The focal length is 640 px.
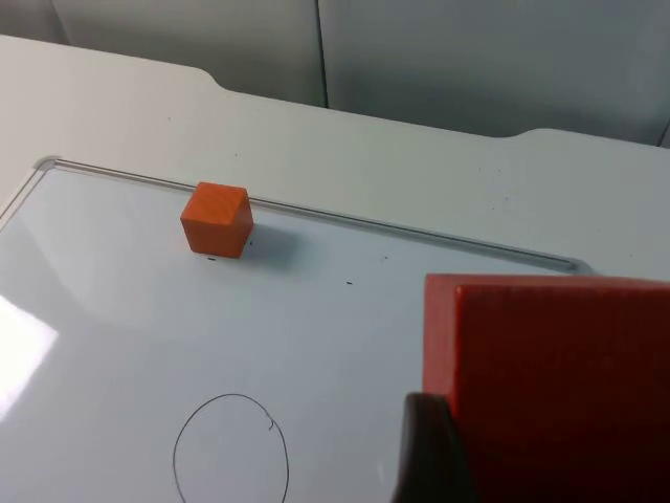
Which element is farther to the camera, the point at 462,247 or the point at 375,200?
the point at 375,200

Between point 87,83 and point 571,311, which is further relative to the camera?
point 87,83

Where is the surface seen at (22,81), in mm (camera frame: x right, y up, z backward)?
(-397, 240, -821)

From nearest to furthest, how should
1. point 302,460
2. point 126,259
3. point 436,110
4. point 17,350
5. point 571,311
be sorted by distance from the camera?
point 571,311
point 302,460
point 17,350
point 126,259
point 436,110

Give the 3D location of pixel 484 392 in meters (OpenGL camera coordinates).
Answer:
(0.024, -0.020, -0.104)

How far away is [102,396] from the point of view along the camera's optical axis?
1.793 ft

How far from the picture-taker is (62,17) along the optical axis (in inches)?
35.35

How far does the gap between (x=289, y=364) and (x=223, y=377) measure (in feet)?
0.189

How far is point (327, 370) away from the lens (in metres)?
0.548

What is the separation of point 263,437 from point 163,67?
0.527 metres

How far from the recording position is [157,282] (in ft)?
2.015

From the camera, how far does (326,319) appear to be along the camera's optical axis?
579mm

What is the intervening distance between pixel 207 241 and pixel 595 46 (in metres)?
0.436

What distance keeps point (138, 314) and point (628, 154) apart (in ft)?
1.751

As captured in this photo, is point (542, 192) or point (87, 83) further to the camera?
point (87, 83)

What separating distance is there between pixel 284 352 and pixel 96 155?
0.348m

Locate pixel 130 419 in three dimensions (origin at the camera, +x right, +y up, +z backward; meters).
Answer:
(-0.169, -0.124, -0.533)

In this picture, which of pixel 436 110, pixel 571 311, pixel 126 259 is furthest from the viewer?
pixel 436 110

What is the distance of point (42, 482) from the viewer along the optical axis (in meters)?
0.508

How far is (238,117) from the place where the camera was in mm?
760

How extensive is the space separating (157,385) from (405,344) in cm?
21.7

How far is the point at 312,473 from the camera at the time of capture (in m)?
0.499

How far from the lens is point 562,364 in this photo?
0.103 m
